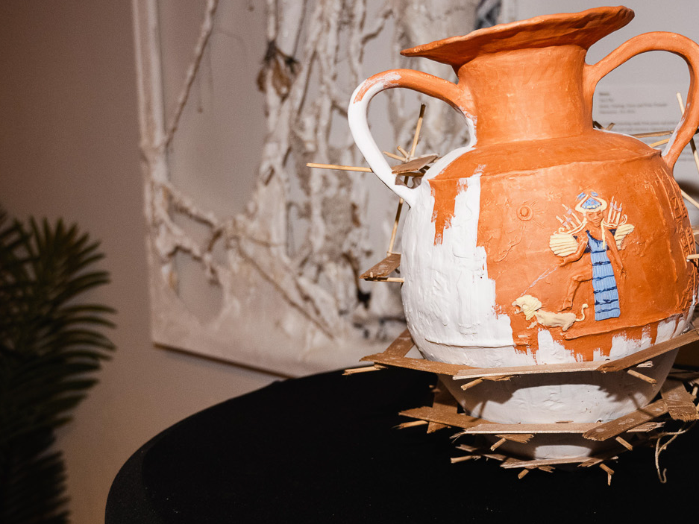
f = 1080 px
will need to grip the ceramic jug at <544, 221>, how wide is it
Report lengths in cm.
Just about 21.8 cm.
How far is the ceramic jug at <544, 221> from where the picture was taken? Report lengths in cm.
Estimated at 79.4 cm.
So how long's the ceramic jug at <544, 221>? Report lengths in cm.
Estimated 33.3 cm.
